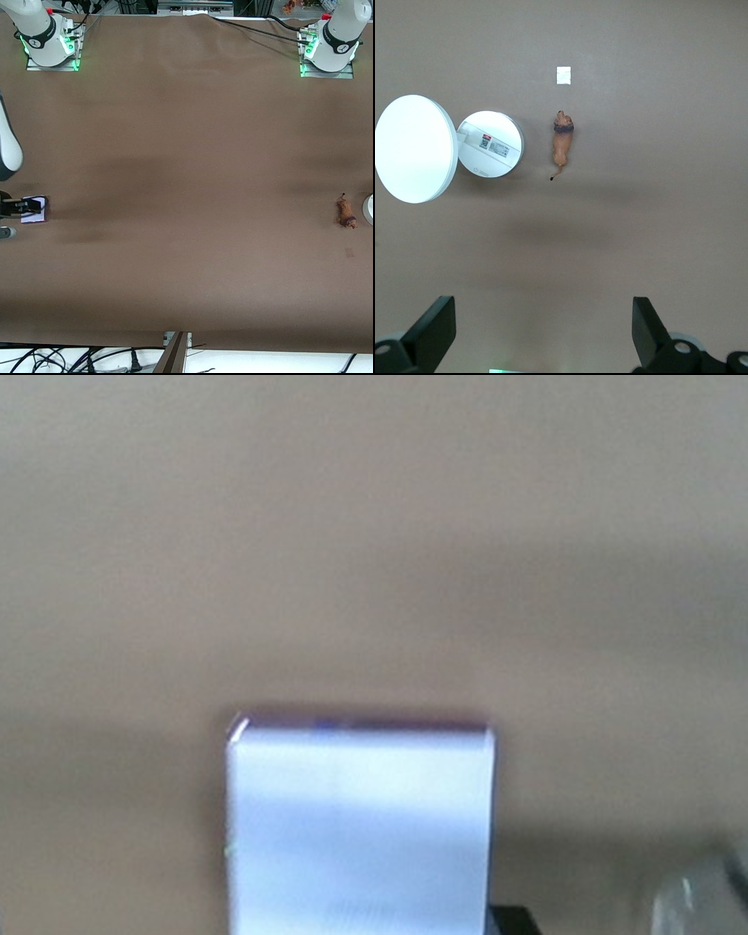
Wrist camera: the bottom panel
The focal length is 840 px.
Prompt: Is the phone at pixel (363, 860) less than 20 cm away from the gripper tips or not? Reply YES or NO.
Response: YES.

